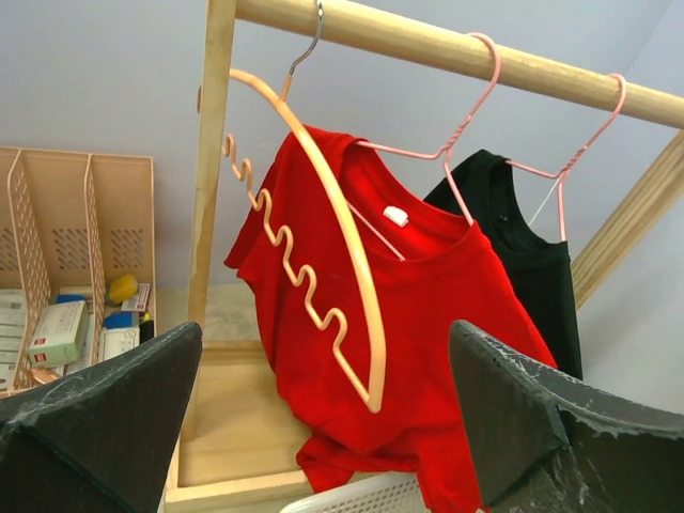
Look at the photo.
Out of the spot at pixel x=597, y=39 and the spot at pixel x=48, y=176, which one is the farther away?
The spot at pixel x=597, y=39

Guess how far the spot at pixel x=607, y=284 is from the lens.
Roughly 87.2 centimeters

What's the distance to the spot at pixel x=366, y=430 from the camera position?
Roughly 49.6 centimeters

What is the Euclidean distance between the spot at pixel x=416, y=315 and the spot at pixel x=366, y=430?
Roughly 16.2 centimeters

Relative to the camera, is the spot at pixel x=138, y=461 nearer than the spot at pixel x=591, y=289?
Yes

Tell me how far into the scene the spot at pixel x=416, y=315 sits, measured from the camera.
Roughly 44.2 centimeters

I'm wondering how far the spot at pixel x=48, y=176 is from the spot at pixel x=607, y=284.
Roughly 103.1 centimeters

